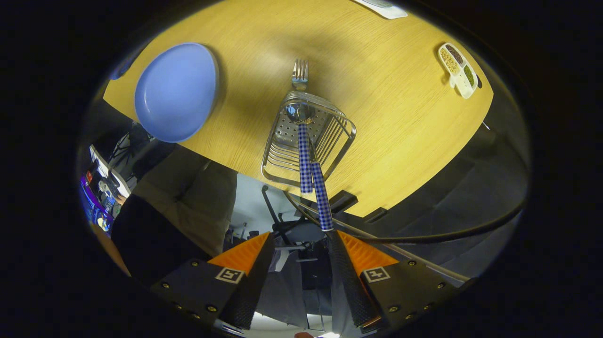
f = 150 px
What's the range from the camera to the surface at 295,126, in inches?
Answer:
9.0 inches
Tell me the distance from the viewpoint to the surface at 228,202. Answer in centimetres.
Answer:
49.8 centimetres
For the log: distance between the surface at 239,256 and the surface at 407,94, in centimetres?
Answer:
32.5 centimetres
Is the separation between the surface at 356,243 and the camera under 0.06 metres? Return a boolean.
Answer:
False
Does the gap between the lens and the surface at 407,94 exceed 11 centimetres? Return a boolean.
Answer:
True
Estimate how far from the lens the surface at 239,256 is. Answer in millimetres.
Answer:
88 millimetres
